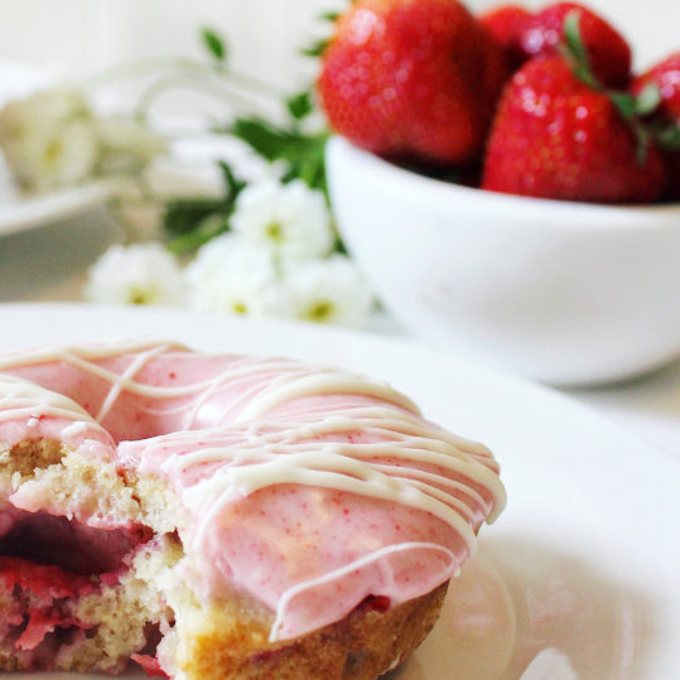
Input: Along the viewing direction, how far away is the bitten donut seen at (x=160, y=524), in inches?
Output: 10.1 inches.
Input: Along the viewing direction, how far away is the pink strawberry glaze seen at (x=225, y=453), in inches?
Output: 9.8 inches.
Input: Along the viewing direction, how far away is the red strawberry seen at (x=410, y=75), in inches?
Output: 13.7 inches.
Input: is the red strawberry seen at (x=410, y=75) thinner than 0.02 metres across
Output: No.
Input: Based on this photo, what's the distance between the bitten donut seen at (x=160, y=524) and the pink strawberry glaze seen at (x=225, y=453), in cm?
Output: 1.4 centimetres.
